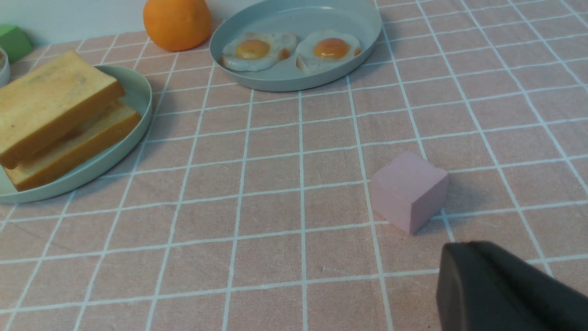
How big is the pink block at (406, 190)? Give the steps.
Real size ≈ 5.5 cm
Edges: (388, 221), (426, 160)
Apparent size = sqrt((426 - 388)^2 + (221 - 160)^2) = 72 px
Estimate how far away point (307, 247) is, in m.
0.327
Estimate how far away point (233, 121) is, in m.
0.458
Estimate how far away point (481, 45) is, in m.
0.490
